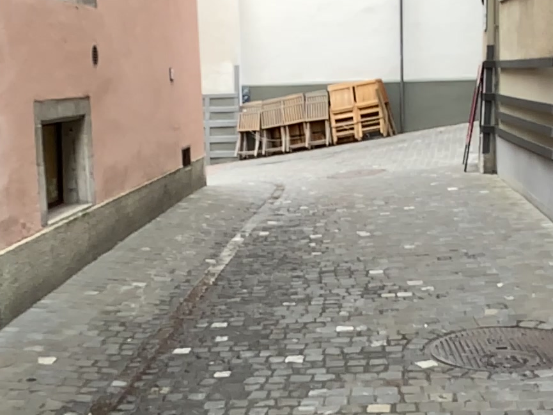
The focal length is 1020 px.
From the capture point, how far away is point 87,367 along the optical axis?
492 centimetres

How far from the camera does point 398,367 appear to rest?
15.2 feet

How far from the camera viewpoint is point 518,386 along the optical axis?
427 cm

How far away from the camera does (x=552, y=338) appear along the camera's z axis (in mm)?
4857

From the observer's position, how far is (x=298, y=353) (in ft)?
16.3
